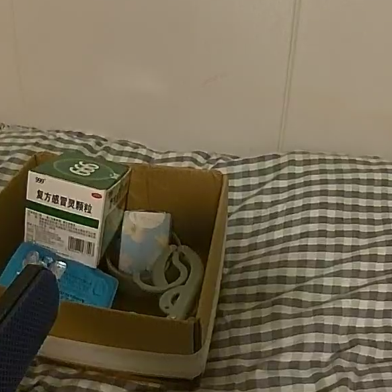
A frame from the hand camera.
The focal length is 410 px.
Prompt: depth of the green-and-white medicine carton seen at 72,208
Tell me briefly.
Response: Around 13.3 inches.

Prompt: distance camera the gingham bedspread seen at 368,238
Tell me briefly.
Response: 16.6 inches, roughly.

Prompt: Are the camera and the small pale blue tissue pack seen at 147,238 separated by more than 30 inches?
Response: no

